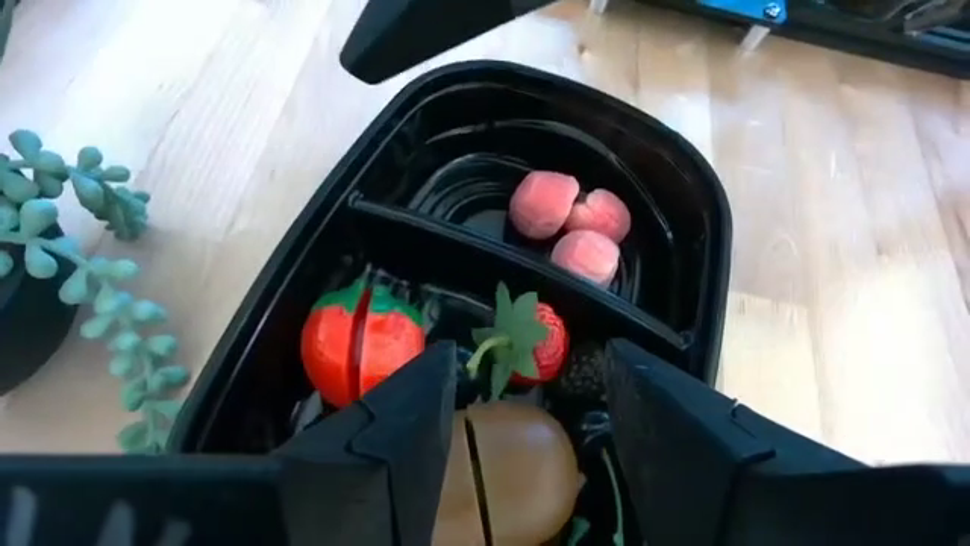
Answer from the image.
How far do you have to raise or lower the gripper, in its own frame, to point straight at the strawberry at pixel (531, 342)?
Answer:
Down: 29 millimetres.
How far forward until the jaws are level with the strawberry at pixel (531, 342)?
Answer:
66 millimetres.
